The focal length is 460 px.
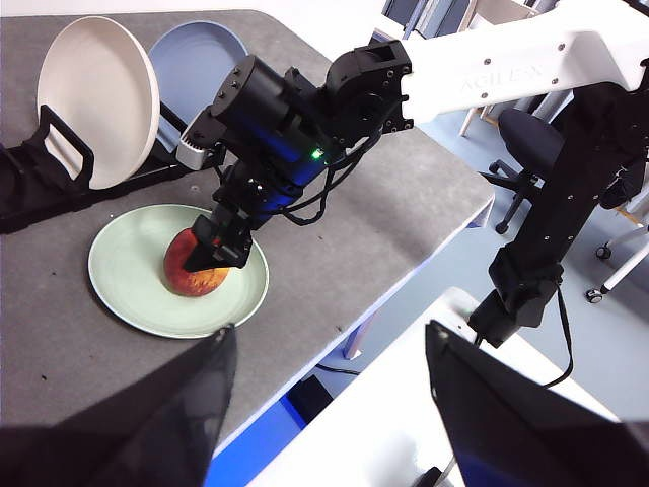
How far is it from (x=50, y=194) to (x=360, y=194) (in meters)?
0.47

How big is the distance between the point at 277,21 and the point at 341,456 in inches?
44.01

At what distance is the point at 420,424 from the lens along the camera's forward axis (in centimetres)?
54.9

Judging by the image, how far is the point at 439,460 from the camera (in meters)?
0.53

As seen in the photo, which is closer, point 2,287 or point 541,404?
point 541,404

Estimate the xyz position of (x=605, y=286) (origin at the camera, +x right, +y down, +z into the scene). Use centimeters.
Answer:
(141.0, 22.0, 238.4)

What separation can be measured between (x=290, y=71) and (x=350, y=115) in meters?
0.07

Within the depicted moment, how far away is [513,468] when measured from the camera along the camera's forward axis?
8.5 cm

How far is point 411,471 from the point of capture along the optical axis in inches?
19.99

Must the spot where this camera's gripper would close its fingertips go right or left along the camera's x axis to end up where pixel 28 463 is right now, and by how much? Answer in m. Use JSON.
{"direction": "left", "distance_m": 0.035}

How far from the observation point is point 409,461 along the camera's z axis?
514 mm

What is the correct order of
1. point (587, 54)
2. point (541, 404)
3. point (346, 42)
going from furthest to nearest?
1. point (346, 42)
2. point (587, 54)
3. point (541, 404)

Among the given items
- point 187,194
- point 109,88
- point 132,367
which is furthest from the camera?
point 187,194

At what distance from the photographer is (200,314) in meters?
0.53

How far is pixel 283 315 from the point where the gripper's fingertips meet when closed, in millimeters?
454

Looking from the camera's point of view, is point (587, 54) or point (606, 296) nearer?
point (587, 54)

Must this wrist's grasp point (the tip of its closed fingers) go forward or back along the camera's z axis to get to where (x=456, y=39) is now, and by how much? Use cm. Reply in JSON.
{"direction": "forward", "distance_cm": 25.0}

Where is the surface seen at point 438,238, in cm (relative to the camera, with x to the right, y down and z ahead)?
(19.1, -0.9, 82.2)

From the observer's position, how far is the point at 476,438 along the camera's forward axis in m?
0.10

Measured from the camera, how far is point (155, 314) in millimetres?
508

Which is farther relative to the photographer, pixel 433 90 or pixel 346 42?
pixel 346 42

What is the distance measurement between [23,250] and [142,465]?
52.6 cm

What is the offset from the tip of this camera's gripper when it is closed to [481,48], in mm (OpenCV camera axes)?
(122, -187, 246)

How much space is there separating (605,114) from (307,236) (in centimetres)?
40.7

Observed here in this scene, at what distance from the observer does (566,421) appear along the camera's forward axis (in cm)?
7.8

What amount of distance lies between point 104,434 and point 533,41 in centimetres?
41.2

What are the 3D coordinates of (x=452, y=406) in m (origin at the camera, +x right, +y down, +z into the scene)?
(0.029, 0.039, 0.112)
